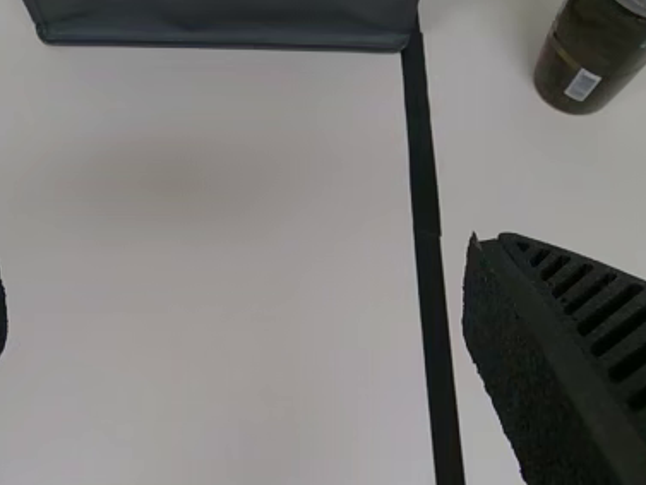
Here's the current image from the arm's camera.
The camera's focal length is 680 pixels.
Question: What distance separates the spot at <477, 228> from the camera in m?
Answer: 0.481

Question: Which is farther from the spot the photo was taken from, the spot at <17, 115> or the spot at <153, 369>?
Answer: spot at <17, 115>

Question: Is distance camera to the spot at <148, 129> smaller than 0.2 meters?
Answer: no

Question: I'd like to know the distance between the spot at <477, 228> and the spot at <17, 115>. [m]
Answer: 0.351

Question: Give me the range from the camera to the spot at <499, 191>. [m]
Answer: 0.493

